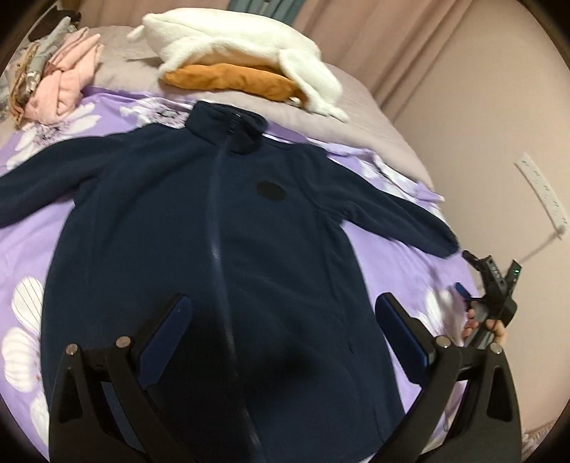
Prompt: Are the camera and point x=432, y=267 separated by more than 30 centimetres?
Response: yes

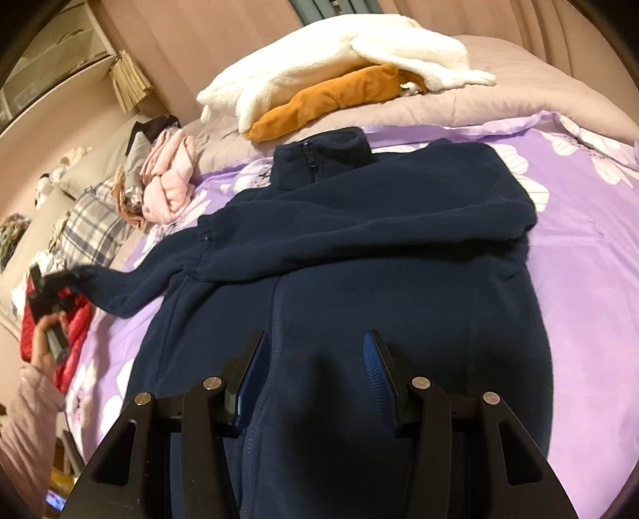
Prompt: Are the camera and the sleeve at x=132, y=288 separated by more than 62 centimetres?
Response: no

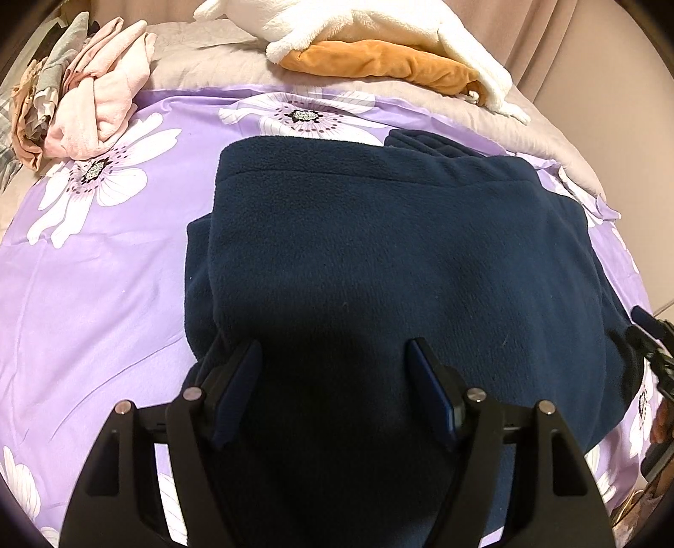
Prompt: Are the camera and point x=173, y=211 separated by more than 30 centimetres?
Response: no

